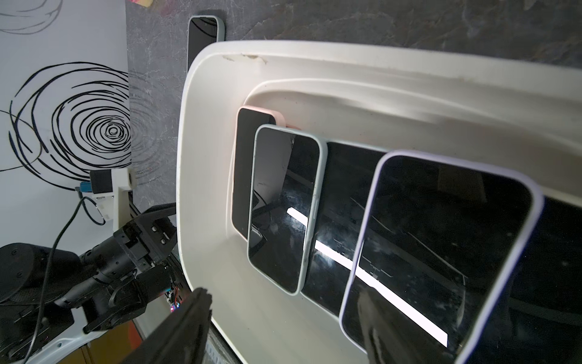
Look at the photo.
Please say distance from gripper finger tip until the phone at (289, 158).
106 mm

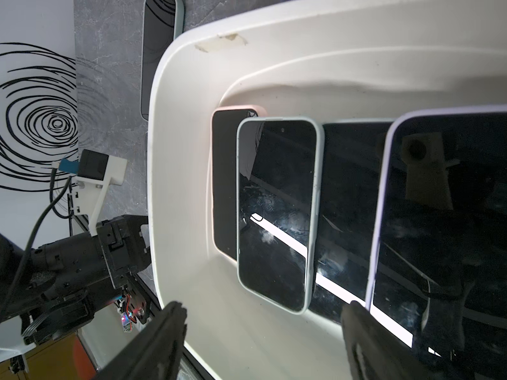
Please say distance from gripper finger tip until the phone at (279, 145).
107 mm

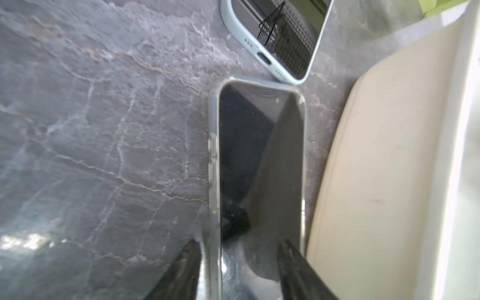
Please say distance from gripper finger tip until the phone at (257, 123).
68 mm

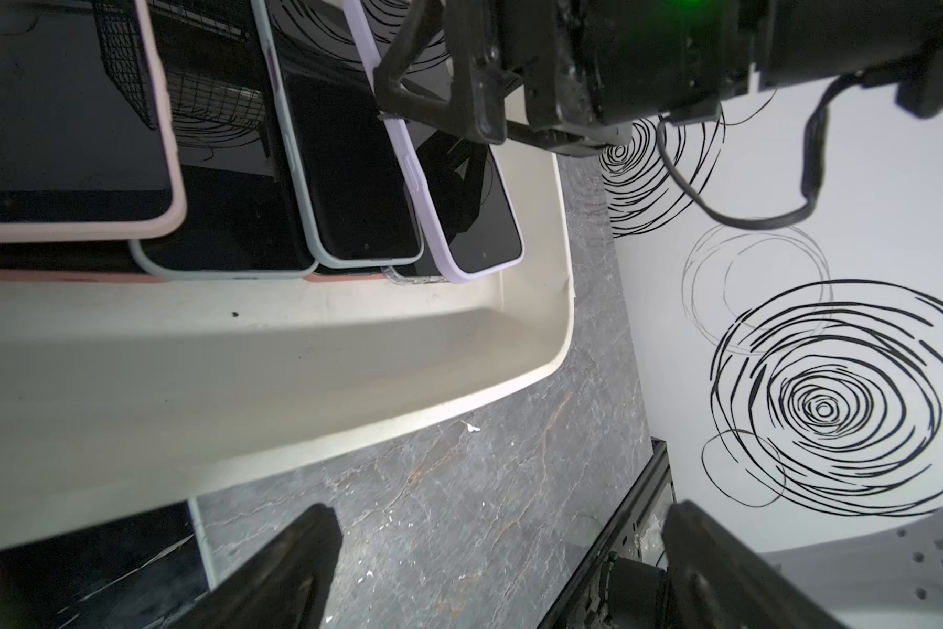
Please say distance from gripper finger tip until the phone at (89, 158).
186 mm

